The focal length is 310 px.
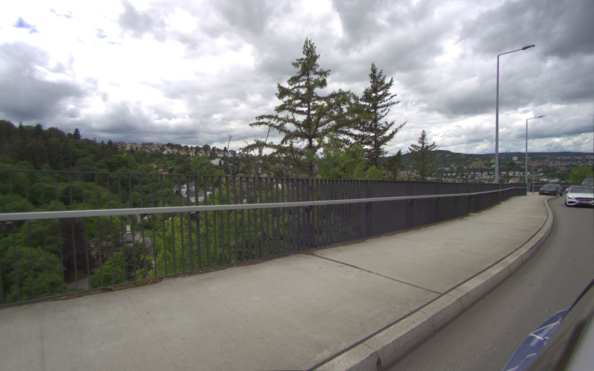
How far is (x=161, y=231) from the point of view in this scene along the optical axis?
6.46 meters

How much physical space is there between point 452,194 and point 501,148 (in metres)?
15.3

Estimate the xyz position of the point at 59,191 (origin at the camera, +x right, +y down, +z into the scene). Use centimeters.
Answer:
(-244, 9, 321)

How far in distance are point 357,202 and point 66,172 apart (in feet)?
16.9

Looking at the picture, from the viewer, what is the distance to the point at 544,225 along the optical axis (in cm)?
969

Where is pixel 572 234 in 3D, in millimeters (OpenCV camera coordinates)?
(8362, 1500, 9179)

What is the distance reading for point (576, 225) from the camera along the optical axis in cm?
1114

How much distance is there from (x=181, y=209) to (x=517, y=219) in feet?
39.0

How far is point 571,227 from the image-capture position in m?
10.8

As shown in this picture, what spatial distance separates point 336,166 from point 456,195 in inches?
184

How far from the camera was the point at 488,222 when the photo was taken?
10110 millimetres

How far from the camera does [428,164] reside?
85.6 feet

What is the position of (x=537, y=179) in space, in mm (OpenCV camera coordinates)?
(30334, -324, 38154)

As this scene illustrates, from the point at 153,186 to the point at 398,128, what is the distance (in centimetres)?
2259

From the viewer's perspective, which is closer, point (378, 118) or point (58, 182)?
point (58, 182)

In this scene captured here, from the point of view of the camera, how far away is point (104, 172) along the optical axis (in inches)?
137

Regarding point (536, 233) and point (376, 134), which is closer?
point (536, 233)

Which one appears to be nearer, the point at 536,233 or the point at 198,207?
the point at 198,207

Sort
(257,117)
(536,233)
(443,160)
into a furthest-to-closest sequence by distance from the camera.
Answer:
1. (443,160)
2. (257,117)
3. (536,233)

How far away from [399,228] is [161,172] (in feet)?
20.2

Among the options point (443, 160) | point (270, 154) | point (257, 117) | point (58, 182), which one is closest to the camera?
point (58, 182)

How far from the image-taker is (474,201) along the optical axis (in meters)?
13.2

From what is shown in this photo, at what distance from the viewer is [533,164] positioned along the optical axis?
38454mm
